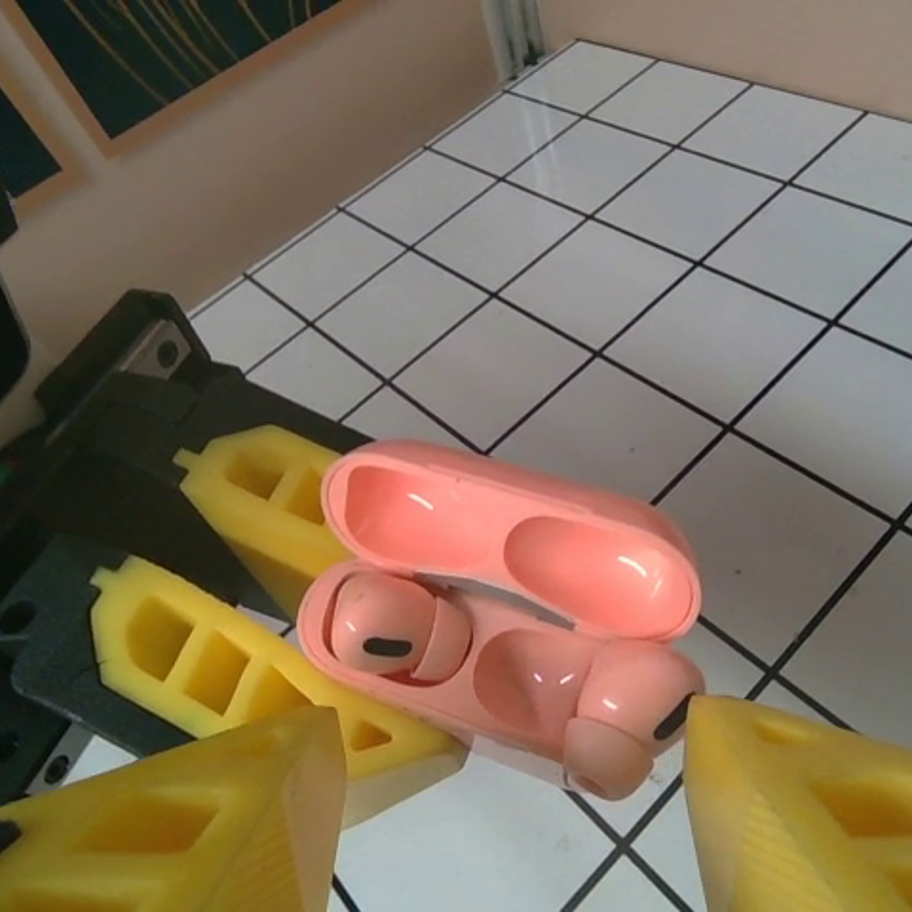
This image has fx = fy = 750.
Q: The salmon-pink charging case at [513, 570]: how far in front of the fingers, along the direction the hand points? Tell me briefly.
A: Looks like 2.7 centimetres.
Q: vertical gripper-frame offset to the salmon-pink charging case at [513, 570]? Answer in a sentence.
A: Move 0.7 centimetres up.
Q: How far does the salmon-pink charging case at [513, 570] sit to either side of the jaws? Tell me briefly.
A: Estimate: 0.1 centimetres to the right.
